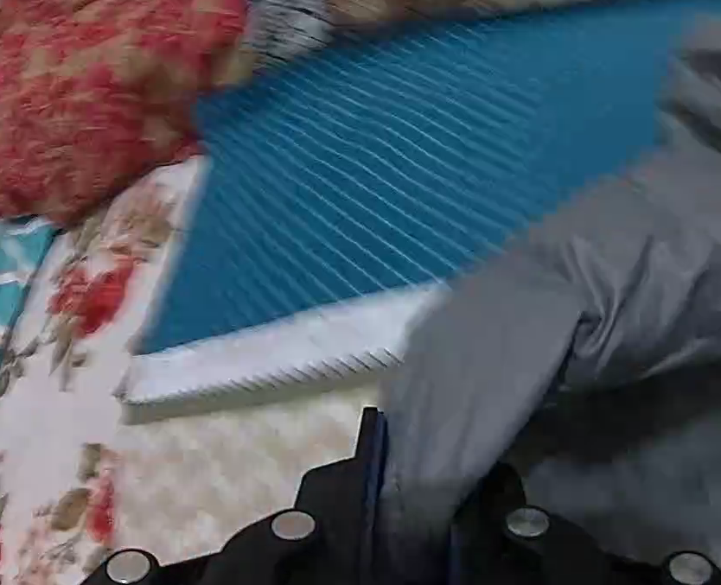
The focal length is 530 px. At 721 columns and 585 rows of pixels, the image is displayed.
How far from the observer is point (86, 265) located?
55.0 cm

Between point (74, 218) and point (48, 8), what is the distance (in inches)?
14.66

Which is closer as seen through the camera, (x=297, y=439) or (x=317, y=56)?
(x=297, y=439)

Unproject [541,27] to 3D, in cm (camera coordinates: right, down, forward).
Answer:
(15.0, -22.7, 39.4)

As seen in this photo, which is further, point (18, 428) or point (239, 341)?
point (18, 428)

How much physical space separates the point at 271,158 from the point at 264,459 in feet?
0.914

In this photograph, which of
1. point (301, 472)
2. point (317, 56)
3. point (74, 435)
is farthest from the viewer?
point (317, 56)

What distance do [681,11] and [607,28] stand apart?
0.225ft

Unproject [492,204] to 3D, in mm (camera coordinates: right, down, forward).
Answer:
(80, -54, 316)

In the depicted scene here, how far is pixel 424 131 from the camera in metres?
0.384

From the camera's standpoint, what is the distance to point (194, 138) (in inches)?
21.57

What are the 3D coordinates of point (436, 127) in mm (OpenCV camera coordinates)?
(55, -123, 381)

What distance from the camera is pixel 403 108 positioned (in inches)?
16.26

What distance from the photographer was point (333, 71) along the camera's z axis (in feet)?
1.565

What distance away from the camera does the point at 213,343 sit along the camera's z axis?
36.8cm

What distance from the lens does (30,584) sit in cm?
32.1

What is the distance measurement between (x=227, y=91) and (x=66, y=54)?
0.278 meters

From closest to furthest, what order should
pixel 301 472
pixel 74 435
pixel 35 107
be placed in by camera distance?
pixel 301 472 → pixel 74 435 → pixel 35 107

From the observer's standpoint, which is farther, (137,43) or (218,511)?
(137,43)

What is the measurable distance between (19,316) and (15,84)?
314 mm

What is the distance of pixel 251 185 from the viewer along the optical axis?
45.5cm

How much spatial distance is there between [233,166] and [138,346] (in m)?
0.191

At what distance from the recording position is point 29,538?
351 millimetres
